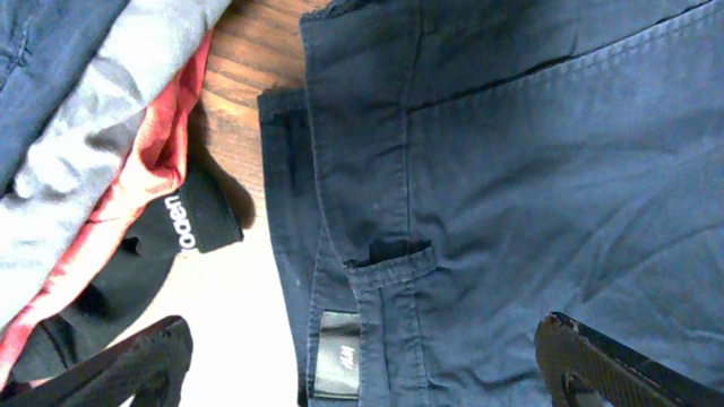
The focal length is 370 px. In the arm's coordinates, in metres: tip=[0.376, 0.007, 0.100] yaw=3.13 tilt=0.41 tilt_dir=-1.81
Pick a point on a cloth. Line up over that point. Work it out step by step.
Cloth: at (69, 170)
Spot straight below the gripper: (344, 253)
Offset right in the image ≈ -0.109 m
Offset up in the image ≈ 0.044 m
Image right, in the arm's axes = (cos(yaw), sin(yaw)) = (cos(3.13), sin(3.13)) = (-1.000, 0.012)
Image up, in the arm's axes = (-sin(yaw), cos(yaw)) = (-0.012, -1.000)
Move = offset right · image right + offset up · image up = -0.109 · (-1.000, 0.012) + 0.044 · (-0.012, -1.000) = (0.108, -0.045) m
Target = tip + move = (0.376, 0.007) + (0.108, -0.045) = (0.484, -0.038) m
Length of the move = √(0.108² + (-0.045)²) = 0.117 m
Already lined up (within 0.02 m)? 0.117 ≥ 0.02, so no
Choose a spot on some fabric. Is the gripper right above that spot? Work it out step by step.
Fabric: at (152, 175)
Spot straight below the gripper: (344, 253)
Offset right in the image ≈ -0.082 m
Offset up in the image ≈ 0.041 m
Image right, in the arm's axes = (cos(yaw), sin(yaw)) = (cos(3.13), sin(3.13)) = (-1.000, 0.012)
Image up, in the arm's axes = (-sin(yaw), cos(yaw)) = (-0.012, -1.000)
Move = offset right · image right + offset up · image up = -0.082 · (-1.000, 0.012) + 0.041 · (-0.012, -1.000) = (0.082, -0.042) m
Target = tip + move = (0.376, 0.007) + (0.082, -0.042) = (0.458, -0.035) m
Length of the move = √(0.082² + (-0.042)²) = 0.092 m
Lined up (within 0.02 m)? 0.092 ≥ 0.02, so no
